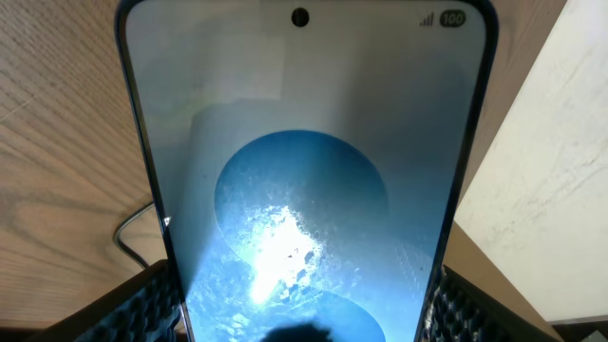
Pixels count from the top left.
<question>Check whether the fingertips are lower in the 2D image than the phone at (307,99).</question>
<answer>Yes</answer>
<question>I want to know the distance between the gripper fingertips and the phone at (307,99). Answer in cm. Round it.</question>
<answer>Around 6 cm</answer>
